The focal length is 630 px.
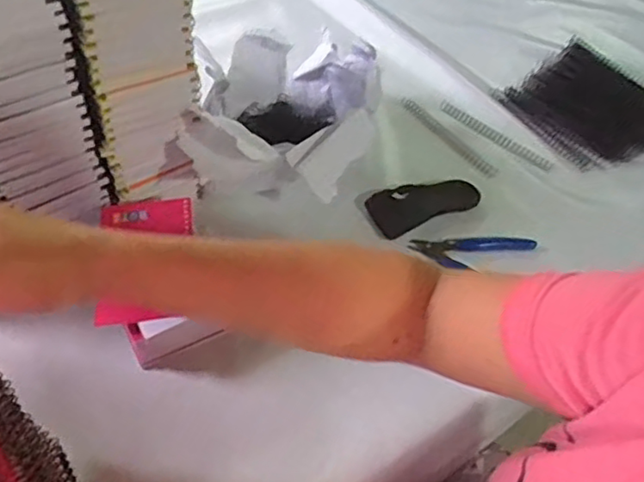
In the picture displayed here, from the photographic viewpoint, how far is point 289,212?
2.152ft

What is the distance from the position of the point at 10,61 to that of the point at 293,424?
345mm

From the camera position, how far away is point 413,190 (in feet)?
2.174

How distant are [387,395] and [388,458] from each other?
0.162ft

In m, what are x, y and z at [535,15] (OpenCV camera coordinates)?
(0.313, -0.330, 0.918)

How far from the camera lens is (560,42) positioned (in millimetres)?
887

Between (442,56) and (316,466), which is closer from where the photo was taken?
(316,466)

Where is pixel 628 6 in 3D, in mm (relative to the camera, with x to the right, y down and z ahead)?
(480, -367, 983)

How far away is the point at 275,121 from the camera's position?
0.718 meters

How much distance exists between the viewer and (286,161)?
57.9 cm

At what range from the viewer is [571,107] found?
2.509ft

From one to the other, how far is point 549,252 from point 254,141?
0.313 meters

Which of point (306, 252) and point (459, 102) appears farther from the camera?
point (459, 102)

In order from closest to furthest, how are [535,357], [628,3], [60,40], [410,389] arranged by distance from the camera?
1. [535,357]
2. [60,40]
3. [410,389]
4. [628,3]

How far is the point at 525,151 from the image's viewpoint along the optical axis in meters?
0.726

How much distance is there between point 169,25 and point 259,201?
0.206 m

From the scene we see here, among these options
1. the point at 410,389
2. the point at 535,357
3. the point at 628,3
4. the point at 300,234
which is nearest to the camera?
the point at 535,357

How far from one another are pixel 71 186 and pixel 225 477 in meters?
0.281

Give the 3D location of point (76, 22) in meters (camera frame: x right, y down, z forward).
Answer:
(-0.181, -0.160, 0.462)

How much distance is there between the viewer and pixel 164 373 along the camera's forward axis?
52.7 cm

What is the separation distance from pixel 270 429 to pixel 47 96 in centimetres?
31.3

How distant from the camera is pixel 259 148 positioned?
0.574 meters

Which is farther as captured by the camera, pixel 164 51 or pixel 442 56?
pixel 442 56
